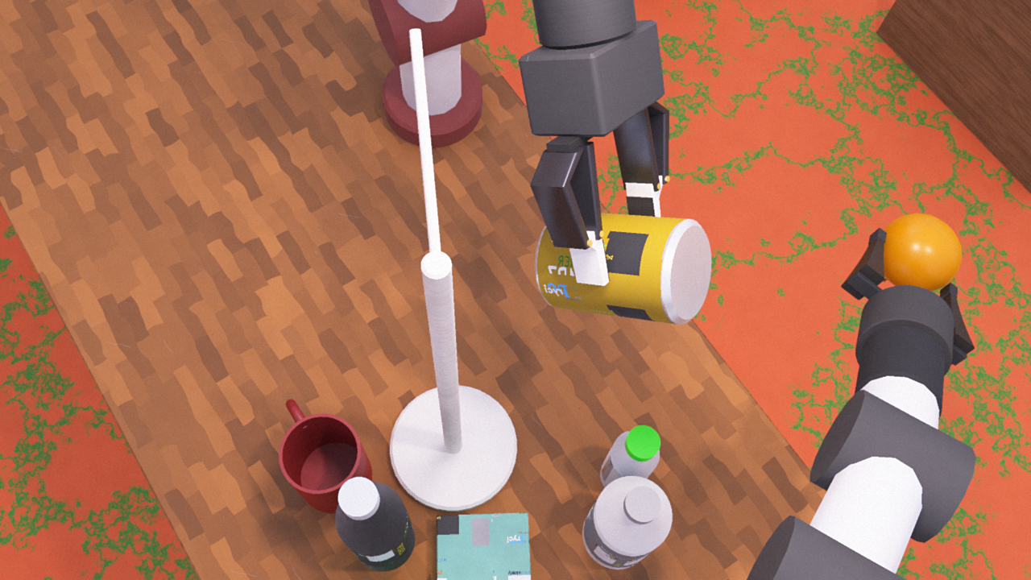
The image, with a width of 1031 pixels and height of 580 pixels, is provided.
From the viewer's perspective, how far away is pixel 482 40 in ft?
6.681

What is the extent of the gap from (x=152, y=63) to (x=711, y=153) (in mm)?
1149

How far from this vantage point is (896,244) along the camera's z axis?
3.105 ft

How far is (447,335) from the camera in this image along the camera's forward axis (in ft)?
2.142

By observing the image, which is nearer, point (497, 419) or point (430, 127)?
point (497, 419)

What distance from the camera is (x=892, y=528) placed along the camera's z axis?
0.660 m

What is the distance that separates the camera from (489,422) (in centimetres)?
98.9

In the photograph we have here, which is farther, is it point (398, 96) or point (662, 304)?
point (398, 96)

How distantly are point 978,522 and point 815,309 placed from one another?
0.461 m

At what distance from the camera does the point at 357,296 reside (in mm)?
1052

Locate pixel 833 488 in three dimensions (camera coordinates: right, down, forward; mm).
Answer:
(230, 144, 699)

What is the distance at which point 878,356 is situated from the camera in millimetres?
808

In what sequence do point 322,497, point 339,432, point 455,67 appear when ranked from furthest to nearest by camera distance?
point 455,67
point 339,432
point 322,497

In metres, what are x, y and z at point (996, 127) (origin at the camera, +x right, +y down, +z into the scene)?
(0.958, -0.323, 1.924)

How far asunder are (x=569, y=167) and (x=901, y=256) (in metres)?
0.479

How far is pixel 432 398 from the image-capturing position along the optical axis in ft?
3.270

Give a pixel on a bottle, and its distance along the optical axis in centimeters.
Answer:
(627, 522), 82.4 centimeters

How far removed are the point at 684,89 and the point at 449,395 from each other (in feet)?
4.543
